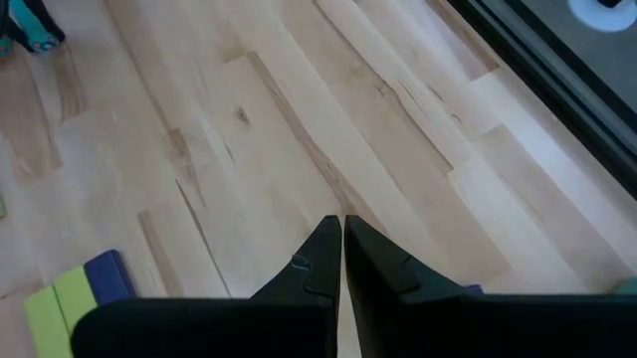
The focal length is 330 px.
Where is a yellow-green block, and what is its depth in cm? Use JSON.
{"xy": [47, 326], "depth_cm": 24.8}
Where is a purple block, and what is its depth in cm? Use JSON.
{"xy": [111, 286], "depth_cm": 25.7}
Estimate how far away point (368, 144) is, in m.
0.316
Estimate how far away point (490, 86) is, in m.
0.339
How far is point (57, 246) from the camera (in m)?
0.281
